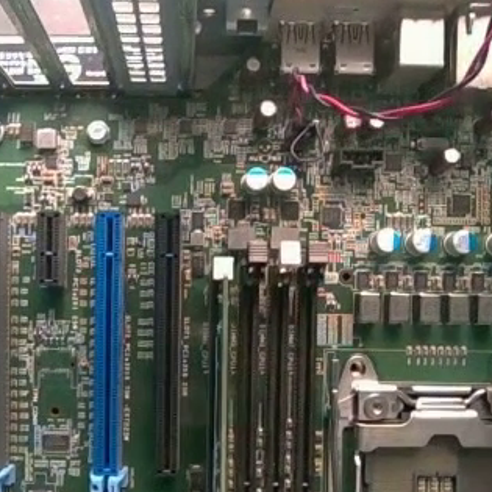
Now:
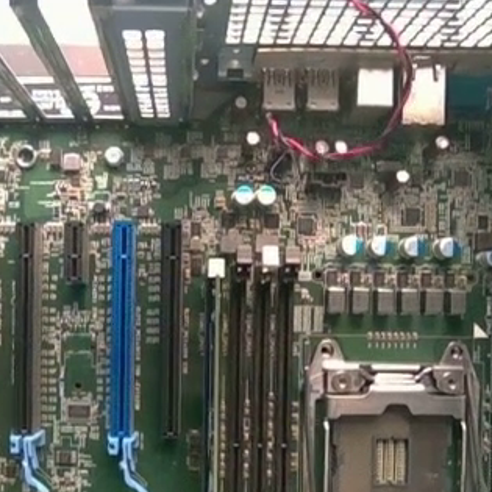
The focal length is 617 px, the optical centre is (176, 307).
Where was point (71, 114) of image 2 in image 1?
[45, 81]
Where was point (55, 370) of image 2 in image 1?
[27, 393]
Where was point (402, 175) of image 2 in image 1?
[451, 154]
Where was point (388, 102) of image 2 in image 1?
[438, 61]
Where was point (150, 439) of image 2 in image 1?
[143, 476]
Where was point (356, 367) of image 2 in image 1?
[394, 389]
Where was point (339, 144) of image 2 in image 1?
[375, 115]
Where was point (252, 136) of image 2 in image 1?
[267, 107]
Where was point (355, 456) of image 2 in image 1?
out of view
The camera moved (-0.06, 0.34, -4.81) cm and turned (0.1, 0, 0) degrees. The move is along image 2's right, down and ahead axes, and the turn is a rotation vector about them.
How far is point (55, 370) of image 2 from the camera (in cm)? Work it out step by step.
Same point in image 1: (27, 393)
Lens distortion: small
Without the rotation = (27, 393) rotated by (-0.1, 0, 0) degrees = (27, 394)
Parallax in x = 27 − 55 = -28 px
Pixels from centre = 27 − 176 = -149 px
Depth = (focal length × move right − pixels from centre × move ahead) ÷ parallax = (617 × (-0.06) − (-149) × (-4.81)) ÷ (-28) = (-37.02 − 716.69) ÷ (-28) = -753.71 ÷ (-28) = 26.9 cm
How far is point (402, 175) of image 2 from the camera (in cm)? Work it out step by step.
Same point in image 1: (451, 154)
Lens distortion: small
Without the rotation = (451, 154) rotated by (-0.1, 0, 0) degrees = (451, 155)
Parallax in x = 451 − 402 = 49 px
Pixels from centre = 451 − 176 = 275 px
Depth = (focal length × move right − pixels from centre × move ahead) ÷ parallax = (617 × (-0.06) − 275 × (-4.81)) ÷ 49 = (-37.02 − (-1322.75)) ÷ 49 = 1285.73 ÷ 49 = 26.2 cm
